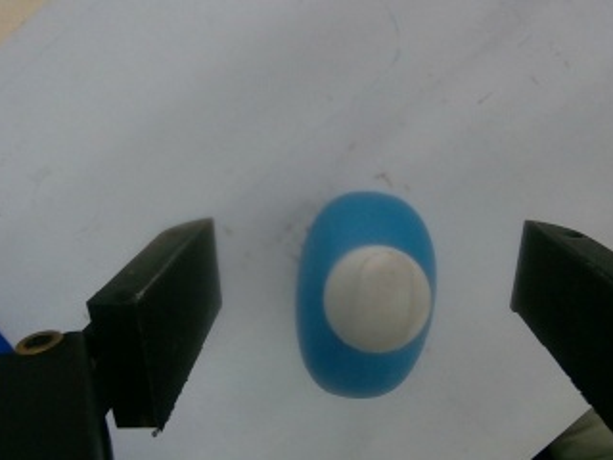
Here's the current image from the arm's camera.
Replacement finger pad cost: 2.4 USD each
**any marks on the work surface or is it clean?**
It has scattered dark scuffs and smudges on it.

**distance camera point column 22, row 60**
The distance from the camera to point column 22, row 60 is 0.315 m.

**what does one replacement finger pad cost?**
2.4 USD

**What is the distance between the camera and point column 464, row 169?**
Seen from the camera, point column 464, row 169 lies at a depth of 0.308 m.

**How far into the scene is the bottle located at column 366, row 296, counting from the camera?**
The distance between the lens and the bottle located at column 366, row 296 is 0.118 m.

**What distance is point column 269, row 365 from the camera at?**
Point column 269, row 365 appears at a camera distance of 0.316 m.

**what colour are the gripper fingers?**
They're black.

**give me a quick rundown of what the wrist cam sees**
A blue rounded object with a round white top sits between two dark gripper fingers. It's on a pale, scuffed surface, with a bit of bright blue at the left edge.

